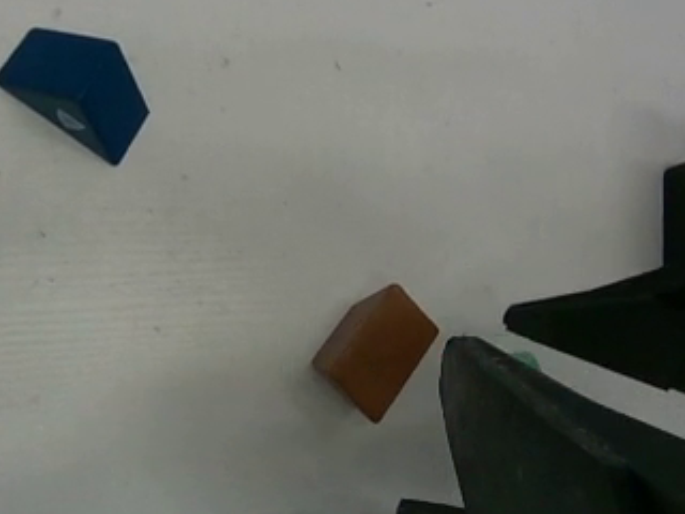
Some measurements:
### Say the depth of the spot at pixel (371, 236). No need to be exact.
Approx. 39 centimetres

### Which of the spot at pixel (414, 407) or the spot at pixel (183, 437) is the shorter distance from the camera?
The spot at pixel (183, 437)

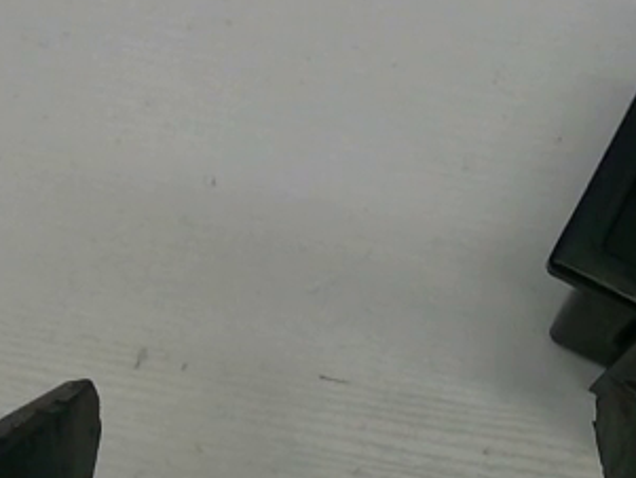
### Say the depth of the spot at pixel (537, 466). No need to be exact.
Approx. 24 centimetres

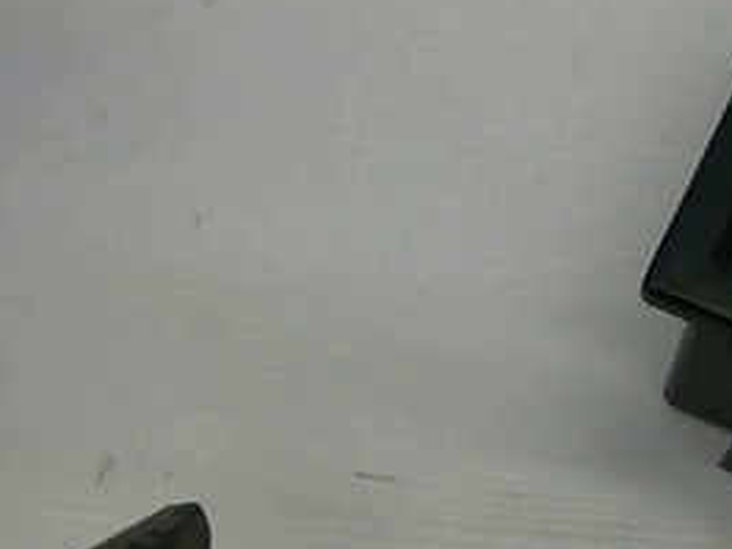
### Say the depth of the spot at pixel (87, 252). No need to be exact.
Approx. 28 centimetres

